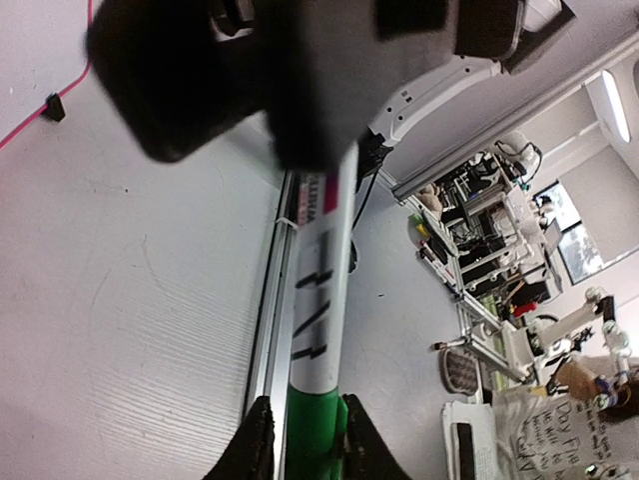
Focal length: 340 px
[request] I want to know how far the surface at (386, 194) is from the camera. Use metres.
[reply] Depth: 0.768 metres.
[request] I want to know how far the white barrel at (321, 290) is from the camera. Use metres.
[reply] Depth: 0.063 metres.
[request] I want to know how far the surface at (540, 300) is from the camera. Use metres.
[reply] Depth: 4.085 metres.
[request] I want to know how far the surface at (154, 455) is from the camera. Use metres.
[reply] Depth: 0.223 metres.
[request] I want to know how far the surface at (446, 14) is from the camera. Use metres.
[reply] Depth: 0.060 metres.
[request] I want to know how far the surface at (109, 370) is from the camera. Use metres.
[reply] Depth: 0.236 metres.
